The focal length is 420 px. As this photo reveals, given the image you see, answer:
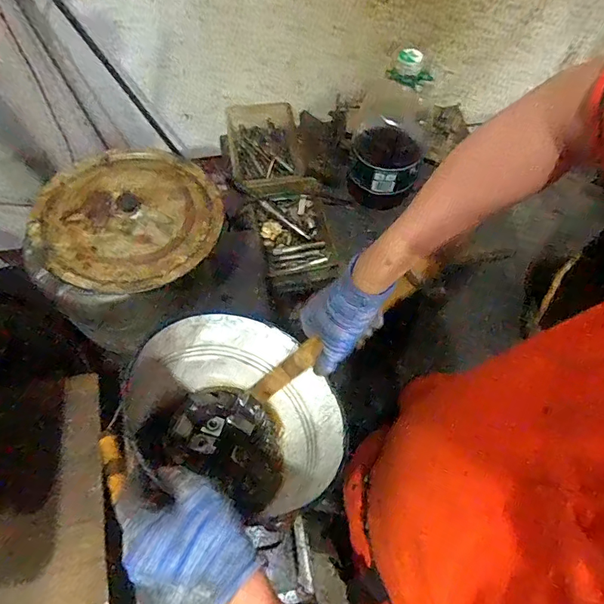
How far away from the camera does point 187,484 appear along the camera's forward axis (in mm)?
344

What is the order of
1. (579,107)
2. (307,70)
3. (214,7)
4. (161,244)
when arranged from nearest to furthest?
1. (579,107)
2. (161,244)
3. (214,7)
4. (307,70)

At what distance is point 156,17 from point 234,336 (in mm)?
869

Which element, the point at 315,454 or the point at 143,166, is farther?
the point at 143,166

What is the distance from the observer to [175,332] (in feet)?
1.616

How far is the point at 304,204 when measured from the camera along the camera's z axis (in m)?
1.050

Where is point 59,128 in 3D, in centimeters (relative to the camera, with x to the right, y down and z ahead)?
(-57.4, -41.0, 100.2)

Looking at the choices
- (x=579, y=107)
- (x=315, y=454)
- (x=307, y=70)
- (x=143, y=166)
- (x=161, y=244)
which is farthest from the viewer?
(x=307, y=70)

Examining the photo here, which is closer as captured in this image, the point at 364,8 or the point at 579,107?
the point at 579,107

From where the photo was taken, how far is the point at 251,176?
106.5 centimetres

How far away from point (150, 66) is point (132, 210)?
0.720 meters

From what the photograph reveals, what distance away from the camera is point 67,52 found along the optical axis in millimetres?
1003

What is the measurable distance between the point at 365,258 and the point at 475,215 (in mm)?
99

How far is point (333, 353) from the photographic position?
1.438 feet

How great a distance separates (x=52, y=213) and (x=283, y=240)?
53.7cm

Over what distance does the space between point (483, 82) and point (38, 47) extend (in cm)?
122.7

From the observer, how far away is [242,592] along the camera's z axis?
312 mm

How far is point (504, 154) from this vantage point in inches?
12.89

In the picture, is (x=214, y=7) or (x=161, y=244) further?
(x=214, y=7)

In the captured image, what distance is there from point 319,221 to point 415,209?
68.9 cm

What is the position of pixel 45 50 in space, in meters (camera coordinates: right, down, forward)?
(-0.570, -0.558, 0.940)

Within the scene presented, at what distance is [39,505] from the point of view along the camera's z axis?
0.573 m

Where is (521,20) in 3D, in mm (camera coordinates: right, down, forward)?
(610, -783, 1178)
